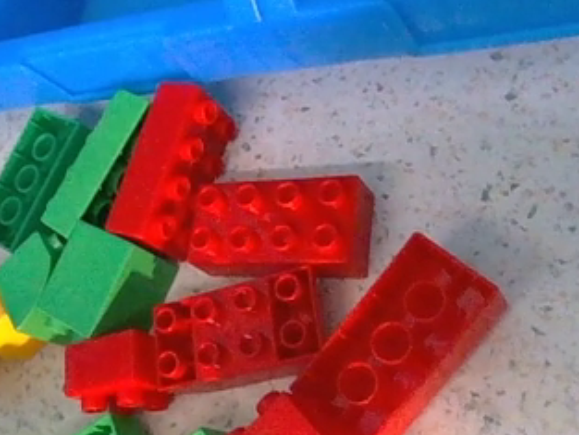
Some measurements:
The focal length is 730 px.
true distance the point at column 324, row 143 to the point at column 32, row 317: 0.132 m
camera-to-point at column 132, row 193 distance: 0.272 m
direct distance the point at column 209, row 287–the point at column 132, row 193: 0.047 m
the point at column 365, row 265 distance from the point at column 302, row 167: 0.051 m
